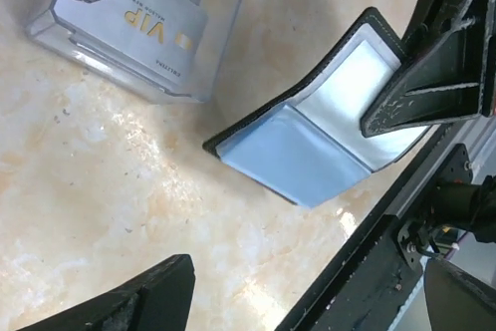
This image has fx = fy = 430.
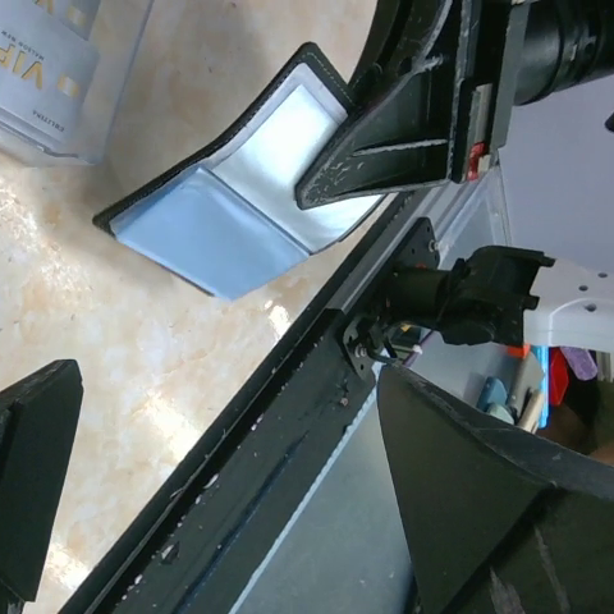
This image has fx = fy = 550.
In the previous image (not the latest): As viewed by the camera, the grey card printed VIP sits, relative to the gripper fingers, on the left.
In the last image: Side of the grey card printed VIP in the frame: left.
